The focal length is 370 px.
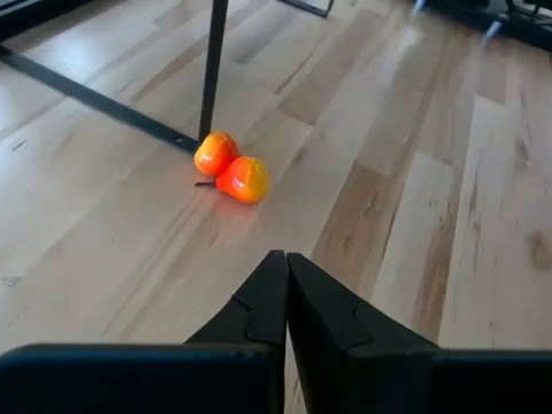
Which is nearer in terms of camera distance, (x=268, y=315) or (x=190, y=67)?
(x=268, y=315)

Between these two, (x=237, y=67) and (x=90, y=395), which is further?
(x=237, y=67)

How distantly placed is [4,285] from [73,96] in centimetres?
16.4

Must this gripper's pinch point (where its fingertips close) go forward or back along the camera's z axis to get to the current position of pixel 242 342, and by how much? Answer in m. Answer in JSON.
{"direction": "back", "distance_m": 0.051}

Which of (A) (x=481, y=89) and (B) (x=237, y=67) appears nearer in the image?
(B) (x=237, y=67)

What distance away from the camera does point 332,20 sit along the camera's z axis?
18.51 inches

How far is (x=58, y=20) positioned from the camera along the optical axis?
1.132 ft

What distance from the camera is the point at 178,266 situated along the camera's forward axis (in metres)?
0.216

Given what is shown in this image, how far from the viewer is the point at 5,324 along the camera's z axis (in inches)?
6.84

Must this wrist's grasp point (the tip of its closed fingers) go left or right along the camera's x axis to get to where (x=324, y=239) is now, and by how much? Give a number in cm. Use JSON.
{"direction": "right", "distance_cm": 3.0}

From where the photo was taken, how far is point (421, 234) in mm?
275

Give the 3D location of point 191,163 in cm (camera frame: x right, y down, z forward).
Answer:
(-6.2, -3.1, 26.8)

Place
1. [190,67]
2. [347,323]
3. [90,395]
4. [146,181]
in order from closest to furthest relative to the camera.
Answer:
[90,395] < [347,323] < [146,181] < [190,67]

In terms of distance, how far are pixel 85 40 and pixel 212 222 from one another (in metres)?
0.233

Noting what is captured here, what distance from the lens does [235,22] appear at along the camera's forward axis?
1.359 feet

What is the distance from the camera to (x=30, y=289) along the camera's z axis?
0.614 feet

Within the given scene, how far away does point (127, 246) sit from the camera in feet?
0.707

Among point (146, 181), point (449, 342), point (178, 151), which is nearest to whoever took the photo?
point (449, 342)

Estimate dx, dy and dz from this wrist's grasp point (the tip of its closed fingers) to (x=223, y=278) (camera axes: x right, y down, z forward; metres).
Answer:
(-0.033, 0.022, 0.107)

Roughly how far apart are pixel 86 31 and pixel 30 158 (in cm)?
17.1

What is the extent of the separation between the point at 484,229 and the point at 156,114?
10.59 inches

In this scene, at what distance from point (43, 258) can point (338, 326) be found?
0.639 ft

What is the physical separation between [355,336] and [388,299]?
0.184 meters

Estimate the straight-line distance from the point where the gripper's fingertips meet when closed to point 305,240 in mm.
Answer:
139

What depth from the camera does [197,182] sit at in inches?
10.15

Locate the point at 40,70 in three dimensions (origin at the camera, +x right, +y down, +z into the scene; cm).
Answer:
(-19.5, -11.3, 29.5)

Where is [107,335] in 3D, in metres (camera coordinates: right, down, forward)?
(-0.086, 0.065, 0.183)
